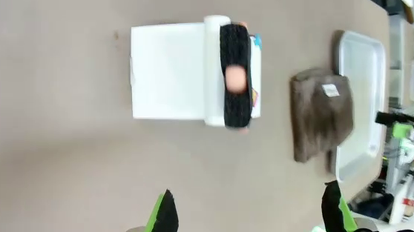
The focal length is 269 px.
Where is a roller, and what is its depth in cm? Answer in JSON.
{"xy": [233, 79], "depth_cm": 19.9}
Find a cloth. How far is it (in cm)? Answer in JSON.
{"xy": [320, 114], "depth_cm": 49.4}
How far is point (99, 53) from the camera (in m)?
0.262
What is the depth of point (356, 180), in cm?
72.3
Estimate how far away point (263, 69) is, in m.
0.420
